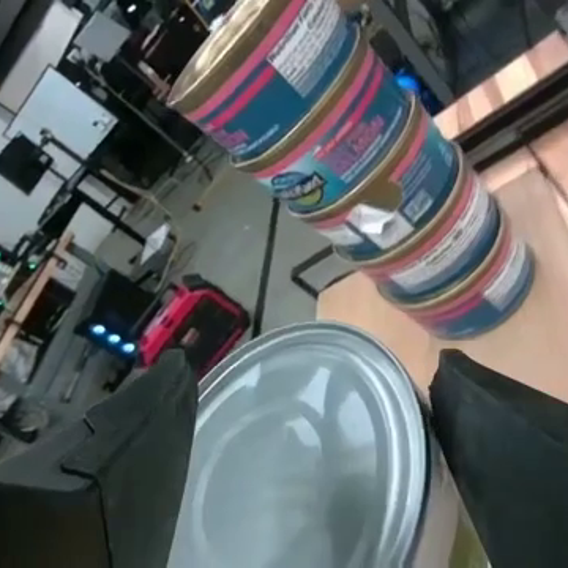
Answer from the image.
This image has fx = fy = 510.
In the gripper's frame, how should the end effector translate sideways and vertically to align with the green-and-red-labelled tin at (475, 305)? Right: 10.3 centimeters and down: 4.7 centimeters
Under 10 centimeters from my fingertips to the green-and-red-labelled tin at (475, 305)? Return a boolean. False
